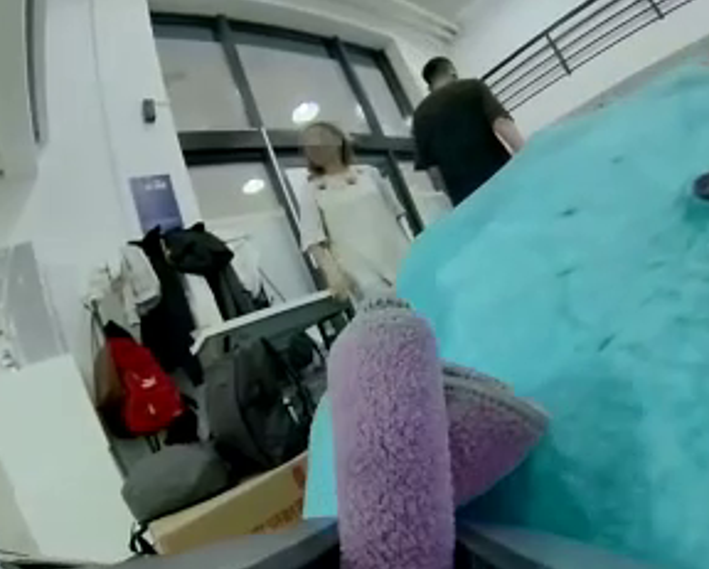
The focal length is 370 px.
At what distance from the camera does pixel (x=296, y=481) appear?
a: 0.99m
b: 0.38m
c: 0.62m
a
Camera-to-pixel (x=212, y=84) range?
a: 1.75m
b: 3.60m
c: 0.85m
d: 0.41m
b
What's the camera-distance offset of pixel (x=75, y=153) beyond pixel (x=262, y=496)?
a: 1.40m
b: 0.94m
a
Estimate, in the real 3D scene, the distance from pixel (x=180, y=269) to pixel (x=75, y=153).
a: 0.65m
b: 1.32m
b
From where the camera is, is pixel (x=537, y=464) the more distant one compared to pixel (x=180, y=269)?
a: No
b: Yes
a
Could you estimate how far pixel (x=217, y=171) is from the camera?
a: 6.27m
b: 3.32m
b
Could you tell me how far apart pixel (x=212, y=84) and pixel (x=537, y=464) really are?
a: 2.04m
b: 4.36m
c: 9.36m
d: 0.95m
b
